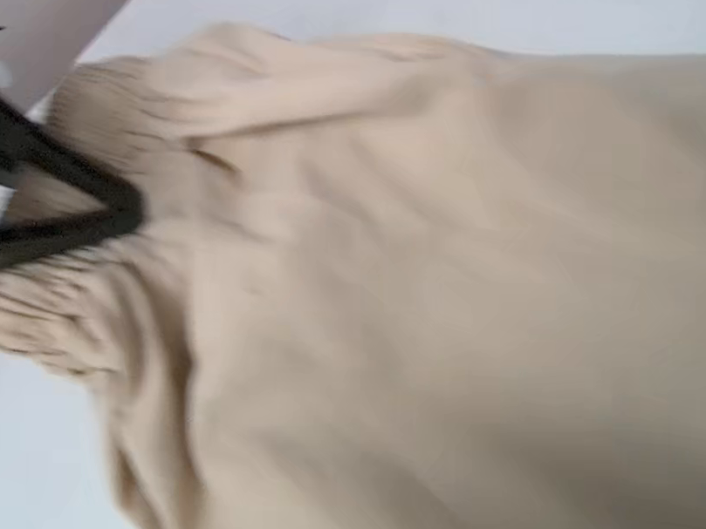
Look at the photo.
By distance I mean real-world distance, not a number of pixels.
As the crow flies, the spot at pixel (686,360) to the spot at pixel (646,235) is 3.8 cm.
Looking at the spot at pixel (686,360) and the spot at pixel (199,65), what sits nearer the lens is the spot at pixel (686,360).
Of the pair the spot at pixel (542,4) and the spot at pixel (646,235), the one farther out is the spot at pixel (542,4).
The straight-line distance between the spot at pixel (279,153) and the spot at pixel (297,259) is 4.2 cm.
The distance separating the spot at pixel (199,65) and the spot at pixel (296,323) is roughly 10.2 cm.
Looking through the camera, the spot at pixel (279,153) is about 23.0 cm away.
